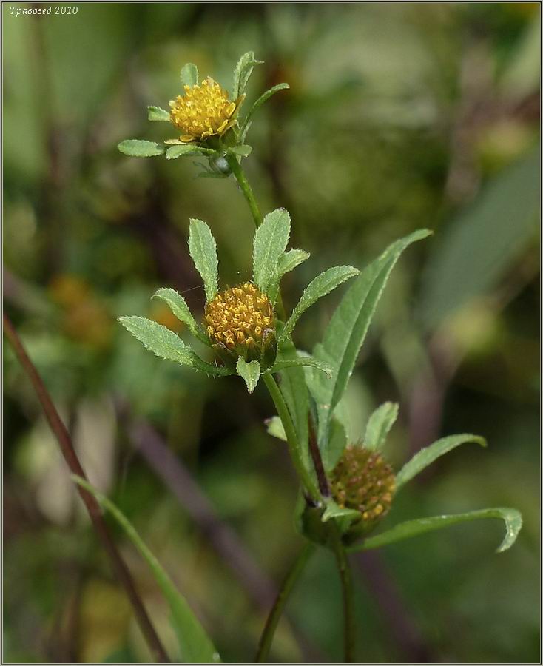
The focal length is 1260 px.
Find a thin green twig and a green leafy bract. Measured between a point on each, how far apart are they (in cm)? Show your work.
Thin green twig: pixel (291, 435), depth ≈ 20.2 cm
Green leafy bract: pixel (353, 328), depth ≈ 22.5 cm
Gap in the image plane ≈ 2.1 cm
Depth gap = 22.5 - 20.2 = 2.3 cm
Total distance = √(gap in the image plane² + depth gap²) = √(2.1² + 2.3²) = 3.1 cm
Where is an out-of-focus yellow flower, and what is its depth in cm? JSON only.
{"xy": [203, 111], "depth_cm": 20.6}
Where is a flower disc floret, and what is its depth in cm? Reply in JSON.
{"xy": [363, 485], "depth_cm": 22.2}
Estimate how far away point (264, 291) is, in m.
0.208
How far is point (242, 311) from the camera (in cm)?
20.6
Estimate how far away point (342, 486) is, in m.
0.222
